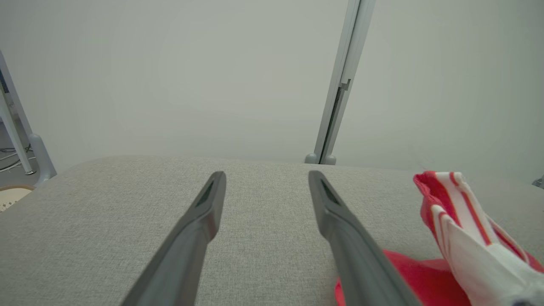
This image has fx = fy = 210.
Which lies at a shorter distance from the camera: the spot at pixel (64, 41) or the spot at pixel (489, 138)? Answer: spot at pixel (64, 41)
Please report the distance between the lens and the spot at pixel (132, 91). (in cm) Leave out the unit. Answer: 64.2
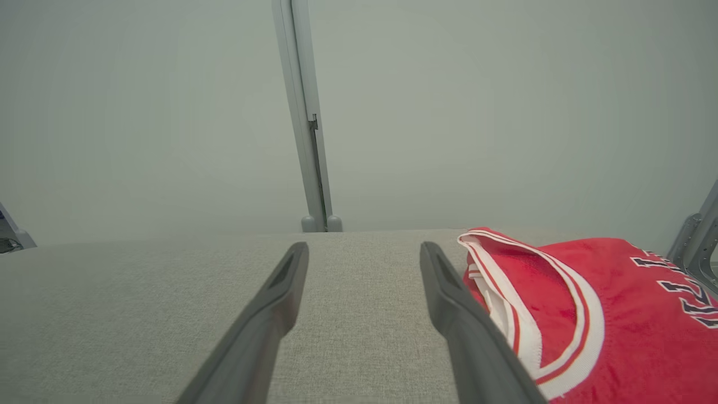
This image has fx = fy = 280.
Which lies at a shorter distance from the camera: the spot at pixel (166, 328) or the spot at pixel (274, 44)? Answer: spot at pixel (166, 328)
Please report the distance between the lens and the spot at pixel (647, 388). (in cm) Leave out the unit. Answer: 15.8
